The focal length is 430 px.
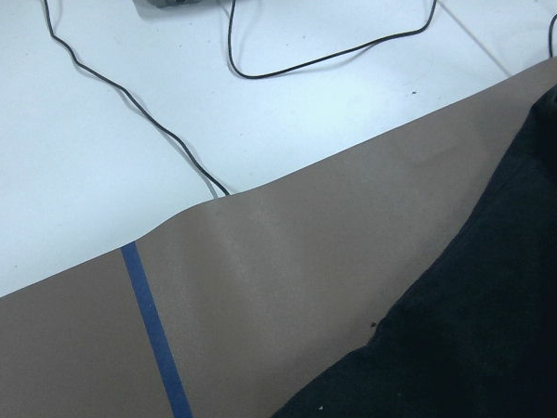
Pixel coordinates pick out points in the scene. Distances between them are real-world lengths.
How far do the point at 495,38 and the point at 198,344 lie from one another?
1.524 ft

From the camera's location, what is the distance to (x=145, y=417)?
0.240 m

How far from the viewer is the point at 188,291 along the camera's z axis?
10.68 inches

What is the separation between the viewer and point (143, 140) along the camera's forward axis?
0.456 metres

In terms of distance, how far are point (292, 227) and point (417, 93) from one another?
0.862ft

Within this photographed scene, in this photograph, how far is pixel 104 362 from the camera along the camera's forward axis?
25.5 cm

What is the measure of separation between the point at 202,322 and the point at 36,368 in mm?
102

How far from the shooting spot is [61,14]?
1.841 ft

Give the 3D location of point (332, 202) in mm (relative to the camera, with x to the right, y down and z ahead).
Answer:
(36, -4, 293)

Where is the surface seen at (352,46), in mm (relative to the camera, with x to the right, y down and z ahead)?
(85, -187, 501)

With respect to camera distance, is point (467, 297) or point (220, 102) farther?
point (220, 102)

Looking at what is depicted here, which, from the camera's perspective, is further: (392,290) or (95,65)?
(95,65)

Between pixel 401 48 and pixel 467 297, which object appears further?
pixel 401 48

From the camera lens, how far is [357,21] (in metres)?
0.519

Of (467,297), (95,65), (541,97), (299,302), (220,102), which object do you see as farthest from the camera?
(95,65)

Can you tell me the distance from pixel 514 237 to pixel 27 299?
0.305 m

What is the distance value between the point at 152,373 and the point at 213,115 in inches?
11.52

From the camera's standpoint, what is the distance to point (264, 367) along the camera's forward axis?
9.80 inches

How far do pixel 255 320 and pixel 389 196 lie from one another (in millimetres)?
121

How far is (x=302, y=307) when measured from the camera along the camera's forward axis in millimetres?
263

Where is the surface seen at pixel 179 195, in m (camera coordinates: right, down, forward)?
(-0.096, -0.013, 0.421)

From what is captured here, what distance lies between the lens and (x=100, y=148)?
1.494ft

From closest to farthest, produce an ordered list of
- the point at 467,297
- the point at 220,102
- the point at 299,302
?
the point at 467,297, the point at 299,302, the point at 220,102
